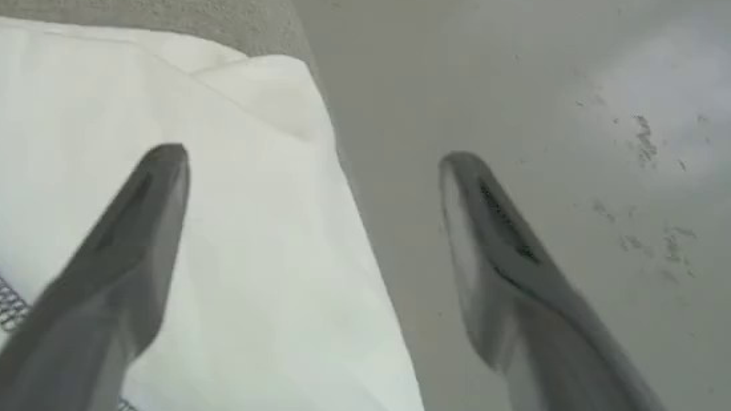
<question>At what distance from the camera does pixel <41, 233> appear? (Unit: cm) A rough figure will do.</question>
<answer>approximately 17 cm</answer>
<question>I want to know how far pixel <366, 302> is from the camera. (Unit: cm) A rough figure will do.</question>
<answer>approximately 24 cm</answer>
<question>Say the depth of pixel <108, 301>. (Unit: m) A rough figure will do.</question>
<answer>approximately 0.08 m</answer>
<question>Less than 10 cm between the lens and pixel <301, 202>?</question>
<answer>nope</answer>
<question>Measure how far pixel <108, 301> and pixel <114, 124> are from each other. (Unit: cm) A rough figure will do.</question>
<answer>approximately 13 cm</answer>
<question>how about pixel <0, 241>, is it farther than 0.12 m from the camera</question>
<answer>yep</answer>
